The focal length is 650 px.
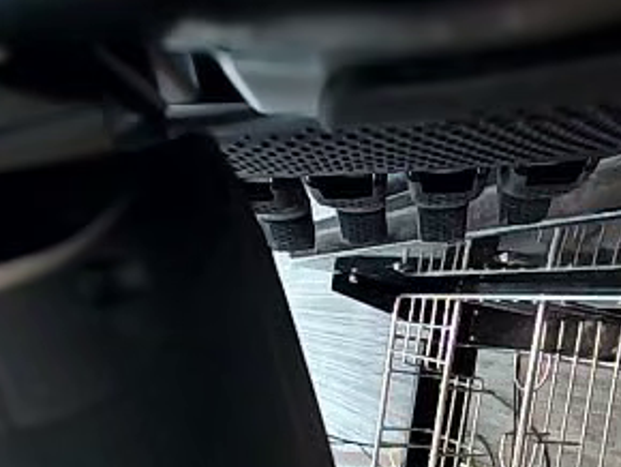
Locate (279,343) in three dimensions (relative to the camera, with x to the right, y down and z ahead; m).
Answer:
(-0.003, 0.011, 0.062)

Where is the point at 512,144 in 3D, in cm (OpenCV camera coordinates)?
(2.4, -1.1, 8.0)

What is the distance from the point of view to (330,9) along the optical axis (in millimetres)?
53

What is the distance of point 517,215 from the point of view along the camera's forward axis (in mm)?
133

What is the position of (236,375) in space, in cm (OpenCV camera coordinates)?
(-0.7, 1.2, 5.7)

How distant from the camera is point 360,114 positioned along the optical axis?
2.55 inches

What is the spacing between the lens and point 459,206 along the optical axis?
12.6cm

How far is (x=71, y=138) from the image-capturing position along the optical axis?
0.180 ft

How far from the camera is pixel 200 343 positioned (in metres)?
0.054

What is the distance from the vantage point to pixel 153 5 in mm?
53

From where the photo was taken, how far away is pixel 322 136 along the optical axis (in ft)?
0.261

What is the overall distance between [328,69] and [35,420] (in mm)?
37

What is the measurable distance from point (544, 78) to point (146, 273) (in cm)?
3.7

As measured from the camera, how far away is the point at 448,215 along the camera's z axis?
131mm
